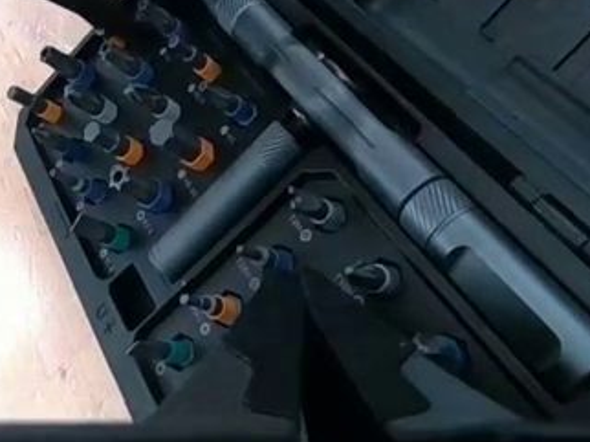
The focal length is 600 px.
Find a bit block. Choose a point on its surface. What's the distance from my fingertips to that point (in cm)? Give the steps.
Where the fingertips would meet: pixel (307, 307), depth ≈ 10.9 cm
Bit block: pixel (196, 222), depth ≈ 14.4 cm
Ahead = object depth - fingertip depth = 14.4 - 10.9 = 3.5 cm
Right of the fingertips ≈ -2.3 cm
Down from the fingertips ≈ -1.4 cm
Straight-line distance = √(ahead² + right² + down²) = √(3.5² + (-2.3)² + (-1.4)²) = 4.4 cm
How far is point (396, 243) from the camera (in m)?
0.122
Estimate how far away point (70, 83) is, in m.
0.182
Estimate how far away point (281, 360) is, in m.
0.071
